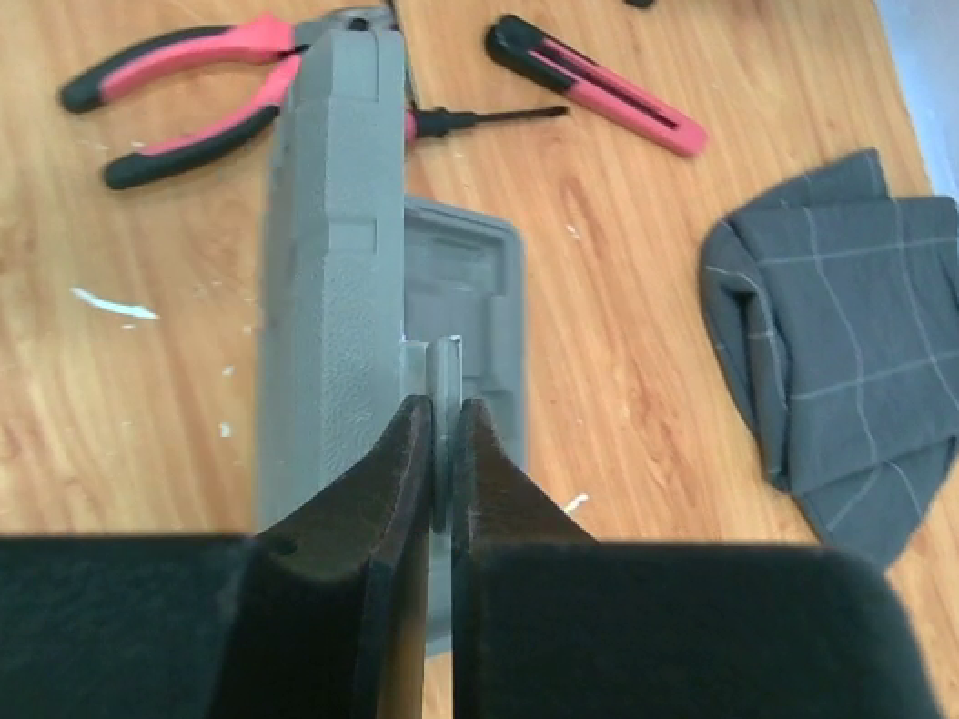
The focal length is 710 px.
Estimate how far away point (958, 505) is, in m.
0.539
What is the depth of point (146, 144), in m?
0.316
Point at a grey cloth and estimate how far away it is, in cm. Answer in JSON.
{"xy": [837, 313], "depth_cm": 46.5}
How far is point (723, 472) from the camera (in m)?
0.440
